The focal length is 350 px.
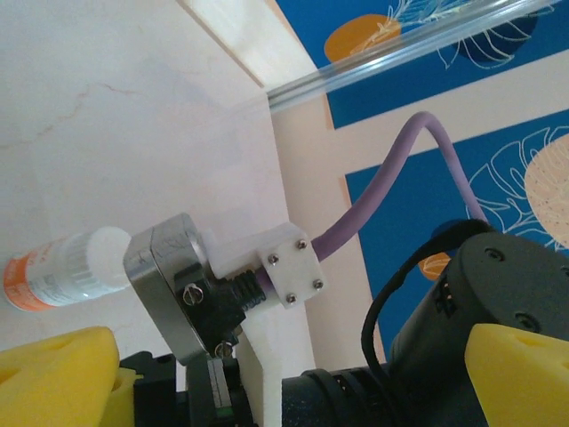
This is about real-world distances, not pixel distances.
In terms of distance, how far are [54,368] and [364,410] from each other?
0.113 metres

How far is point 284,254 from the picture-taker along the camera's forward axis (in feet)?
0.325

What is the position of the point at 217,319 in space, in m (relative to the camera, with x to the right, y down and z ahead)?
(-0.019, 0.031, 0.100)

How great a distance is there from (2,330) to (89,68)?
0.251 metres

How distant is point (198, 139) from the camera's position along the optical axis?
1.631 feet

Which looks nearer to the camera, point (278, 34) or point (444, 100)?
point (278, 34)

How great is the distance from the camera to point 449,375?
107 mm

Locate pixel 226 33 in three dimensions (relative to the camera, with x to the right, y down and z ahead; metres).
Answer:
(-0.109, -0.333, 0.644)

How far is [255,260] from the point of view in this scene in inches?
3.96

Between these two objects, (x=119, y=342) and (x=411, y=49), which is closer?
(x=119, y=342)

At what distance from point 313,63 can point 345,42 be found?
0.084 metres

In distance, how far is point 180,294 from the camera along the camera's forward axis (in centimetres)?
9.6

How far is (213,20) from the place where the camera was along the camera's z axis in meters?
0.610

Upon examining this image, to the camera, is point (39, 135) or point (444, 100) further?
point (444, 100)

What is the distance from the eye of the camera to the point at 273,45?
2.293ft

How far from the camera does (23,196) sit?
0.256 meters

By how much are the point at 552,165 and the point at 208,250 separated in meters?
0.737
